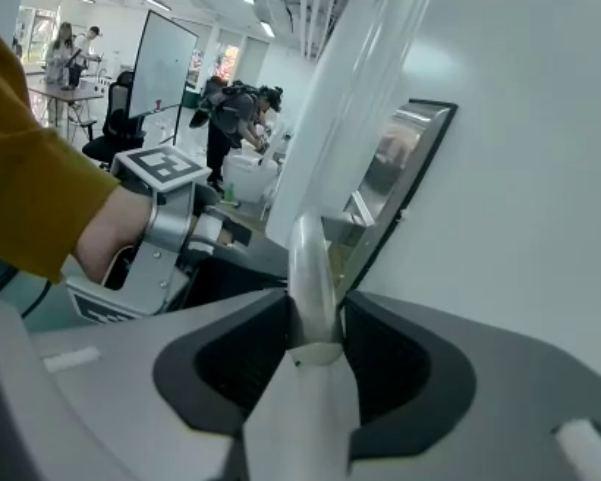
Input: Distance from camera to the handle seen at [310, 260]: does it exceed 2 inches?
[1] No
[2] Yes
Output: [2] Yes
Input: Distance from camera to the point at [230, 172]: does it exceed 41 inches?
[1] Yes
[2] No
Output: [1] Yes
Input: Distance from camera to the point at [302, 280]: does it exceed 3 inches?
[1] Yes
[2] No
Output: [1] Yes
